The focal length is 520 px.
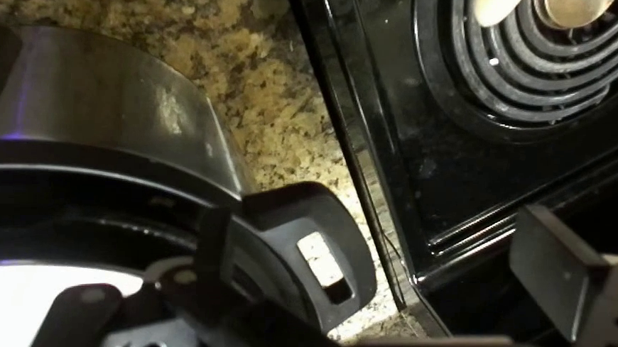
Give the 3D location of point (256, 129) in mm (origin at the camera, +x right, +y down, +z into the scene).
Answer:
(-38, -32, 377)

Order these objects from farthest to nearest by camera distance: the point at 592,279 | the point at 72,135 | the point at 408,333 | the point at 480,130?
the point at 408,333 > the point at 480,130 > the point at 72,135 > the point at 592,279

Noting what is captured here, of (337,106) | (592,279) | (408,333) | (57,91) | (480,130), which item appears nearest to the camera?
(592,279)

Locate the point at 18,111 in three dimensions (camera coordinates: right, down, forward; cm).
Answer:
(-9.6, -2.0, 16.7)

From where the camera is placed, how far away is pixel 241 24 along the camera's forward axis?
0.336 m

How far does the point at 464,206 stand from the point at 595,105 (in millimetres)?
119

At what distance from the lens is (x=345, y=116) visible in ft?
1.134

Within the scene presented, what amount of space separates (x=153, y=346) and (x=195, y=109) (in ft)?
0.544

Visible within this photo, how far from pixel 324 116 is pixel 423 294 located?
16.0 cm

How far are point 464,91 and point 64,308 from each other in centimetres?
30.3

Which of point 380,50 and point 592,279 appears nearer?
point 592,279

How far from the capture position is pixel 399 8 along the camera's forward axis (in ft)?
1.018

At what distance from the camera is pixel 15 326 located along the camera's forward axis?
0.866ft

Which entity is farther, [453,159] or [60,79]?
[453,159]

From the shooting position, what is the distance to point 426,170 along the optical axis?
0.379 meters

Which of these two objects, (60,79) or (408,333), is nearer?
(60,79)

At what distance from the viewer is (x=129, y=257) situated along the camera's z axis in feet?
0.487

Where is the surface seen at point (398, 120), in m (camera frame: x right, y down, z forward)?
(0.059, -0.035, 0.350)

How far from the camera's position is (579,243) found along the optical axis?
136 millimetres

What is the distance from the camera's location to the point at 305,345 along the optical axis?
0.087 metres

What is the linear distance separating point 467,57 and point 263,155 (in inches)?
6.12

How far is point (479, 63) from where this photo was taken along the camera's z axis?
0.335m

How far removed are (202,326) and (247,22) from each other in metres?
0.272
